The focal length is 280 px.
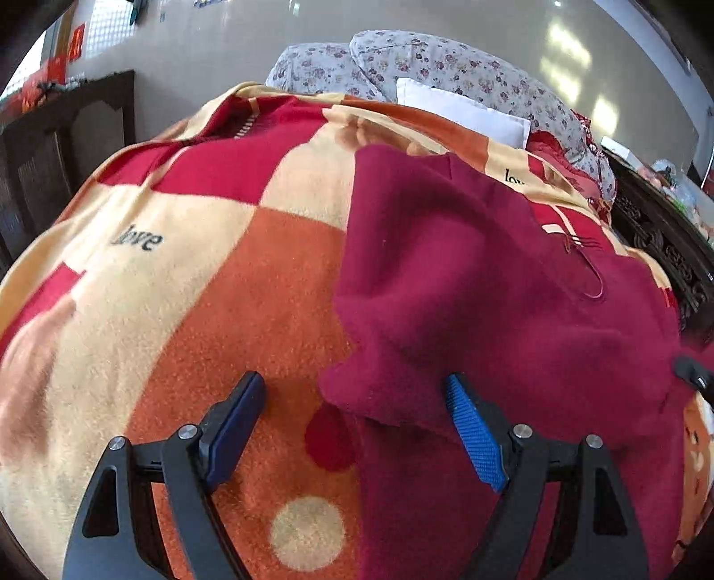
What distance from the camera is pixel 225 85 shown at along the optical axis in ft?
2.670

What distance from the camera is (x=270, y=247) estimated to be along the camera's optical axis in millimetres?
155

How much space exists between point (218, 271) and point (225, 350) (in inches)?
1.89

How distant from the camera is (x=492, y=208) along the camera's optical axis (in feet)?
0.595

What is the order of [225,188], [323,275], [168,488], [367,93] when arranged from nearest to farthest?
[168,488] < [323,275] < [225,188] < [367,93]

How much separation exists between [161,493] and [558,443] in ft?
0.487

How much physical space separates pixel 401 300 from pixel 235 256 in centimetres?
9.8

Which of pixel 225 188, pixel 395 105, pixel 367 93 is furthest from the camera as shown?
pixel 367 93

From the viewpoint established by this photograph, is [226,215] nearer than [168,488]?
No

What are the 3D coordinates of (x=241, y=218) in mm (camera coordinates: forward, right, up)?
(162, -74, 53)

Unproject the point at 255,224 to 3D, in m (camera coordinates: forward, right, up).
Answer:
(0.162, -0.064, 0.048)

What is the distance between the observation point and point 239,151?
0.196 m

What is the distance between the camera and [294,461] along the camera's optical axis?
0.099 metres

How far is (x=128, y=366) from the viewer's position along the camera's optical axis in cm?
9.3

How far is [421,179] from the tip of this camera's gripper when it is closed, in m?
0.104

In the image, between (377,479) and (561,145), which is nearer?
(377,479)

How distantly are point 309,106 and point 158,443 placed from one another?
387 mm

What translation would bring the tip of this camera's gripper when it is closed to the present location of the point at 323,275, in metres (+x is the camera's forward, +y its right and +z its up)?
(0.023, -0.017, 0.049)

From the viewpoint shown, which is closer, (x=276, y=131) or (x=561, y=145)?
(x=276, y=131)

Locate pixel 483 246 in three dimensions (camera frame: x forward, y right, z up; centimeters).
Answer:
(13.8, 7.1, 3.0)

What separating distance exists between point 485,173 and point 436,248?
34.4 cm

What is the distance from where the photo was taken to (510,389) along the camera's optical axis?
0.118 meters

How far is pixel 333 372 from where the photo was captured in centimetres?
11.7

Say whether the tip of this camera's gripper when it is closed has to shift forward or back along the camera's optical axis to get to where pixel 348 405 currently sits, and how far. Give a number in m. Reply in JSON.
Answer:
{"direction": "back", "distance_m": 0.025}

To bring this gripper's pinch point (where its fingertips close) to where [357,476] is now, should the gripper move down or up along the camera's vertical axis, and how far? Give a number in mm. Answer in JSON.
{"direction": "down", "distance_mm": 41}

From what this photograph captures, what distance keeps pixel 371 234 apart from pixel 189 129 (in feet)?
1.147

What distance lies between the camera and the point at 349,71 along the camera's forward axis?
0.580m
